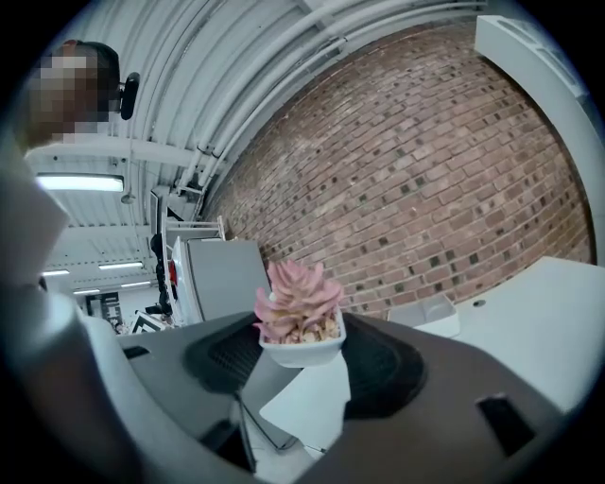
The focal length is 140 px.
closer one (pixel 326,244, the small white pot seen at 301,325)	The small white pot seen at 301,325
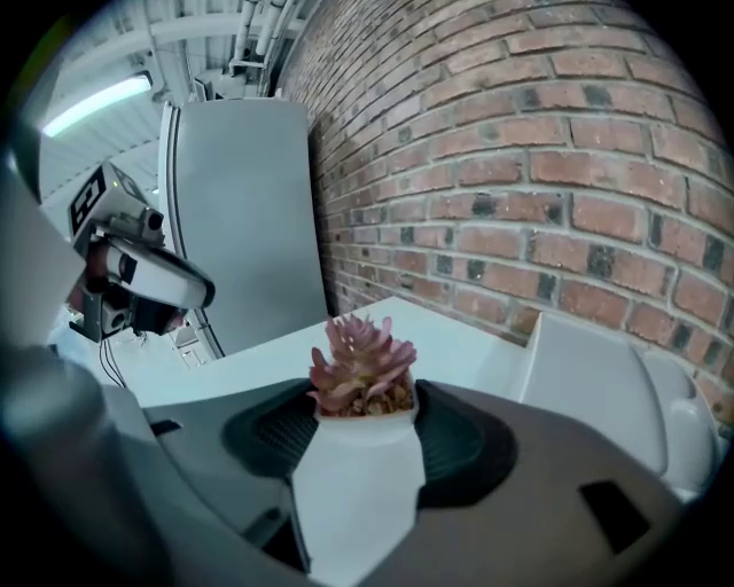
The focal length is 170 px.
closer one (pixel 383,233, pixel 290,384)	Pixel 290,384
